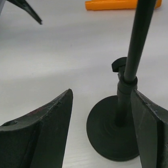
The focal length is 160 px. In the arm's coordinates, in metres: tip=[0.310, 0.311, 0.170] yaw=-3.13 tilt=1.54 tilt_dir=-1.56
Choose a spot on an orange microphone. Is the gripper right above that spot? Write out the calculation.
Orange microphone: pixel (122, 2)
Where the gripper would land: (102, 137)
Error right in the image: about 0.055 m
Error up in the image: about 0.384 m
Image right, in the arm's axes = (cos(yaw), sin(yaw)) = (cos(-3.13), sin(-3.13)) = (-1.000, -0.012)
Image up, in the arm's axes = (-sin(yaw), cos(yaw)) = (0.012, -1.000)
Move = error right * image right + error up * image up = 0.055 * (-1.000, -0.012) + 0.384 * (0.012, -1.000) = (-0.050, -0.385) m
Goal = tip + move = (0.310, 0.311) + (-0.050, -0.385) = (0.260, -0.074) m
Length of the move = sqrt((-0.050)^2 + (-0.385)^2) = 0.388 m
Lined up (within 0.02 m)? 0.388 >= 0.02, so no
